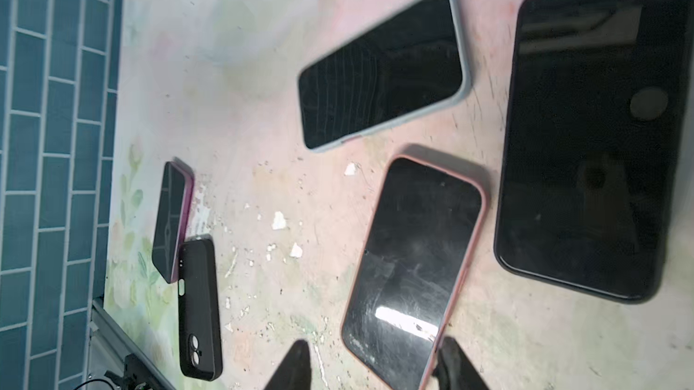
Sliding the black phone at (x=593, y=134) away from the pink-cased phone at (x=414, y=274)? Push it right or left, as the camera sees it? right
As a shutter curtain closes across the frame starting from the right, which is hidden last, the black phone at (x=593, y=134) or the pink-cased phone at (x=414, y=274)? the pink-cased phone
